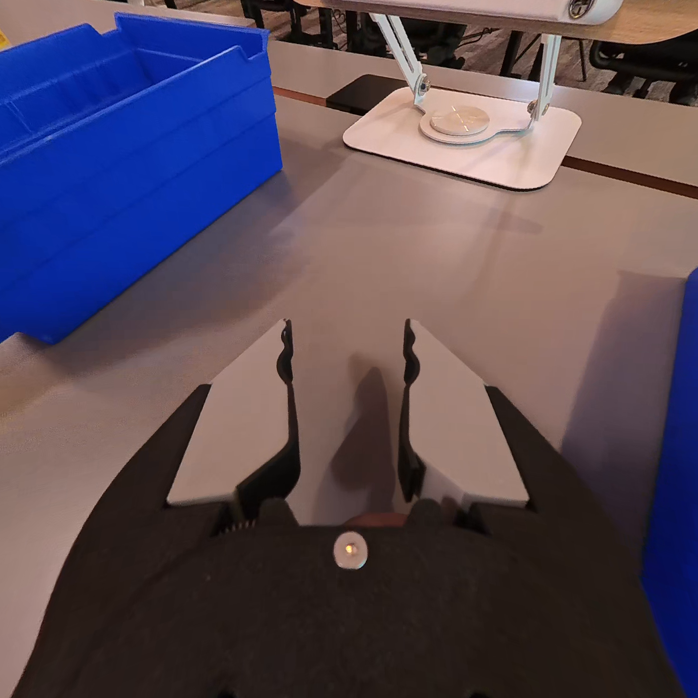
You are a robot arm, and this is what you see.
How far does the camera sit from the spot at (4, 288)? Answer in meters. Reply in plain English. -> It's roughly 0.174m from the lens.
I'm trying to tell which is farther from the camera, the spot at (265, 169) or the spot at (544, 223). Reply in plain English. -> The spot at (265, 169) is more distant.
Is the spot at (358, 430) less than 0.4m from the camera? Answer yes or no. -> Yes.
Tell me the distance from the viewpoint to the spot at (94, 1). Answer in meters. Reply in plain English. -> Roughly 0.726m.
